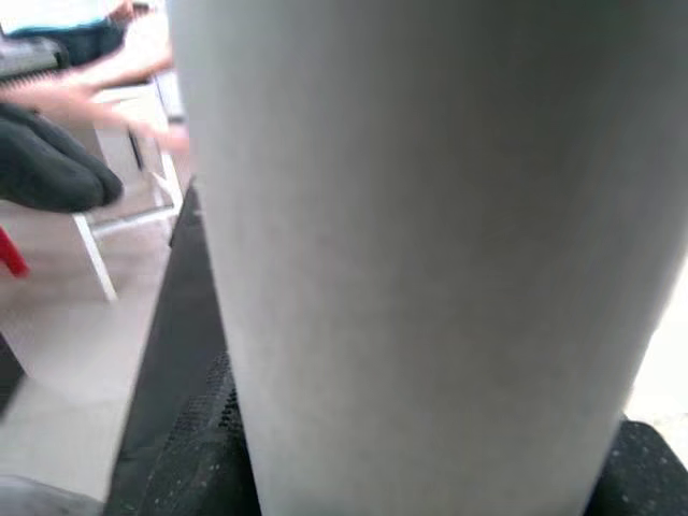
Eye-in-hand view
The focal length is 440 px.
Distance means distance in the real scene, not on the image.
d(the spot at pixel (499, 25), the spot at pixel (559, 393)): 3.9 cm
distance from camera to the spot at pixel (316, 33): 3.6 cm
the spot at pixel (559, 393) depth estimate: 4.9 cm
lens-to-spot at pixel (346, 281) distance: 4.4 cm
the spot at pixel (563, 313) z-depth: 4.4 cm
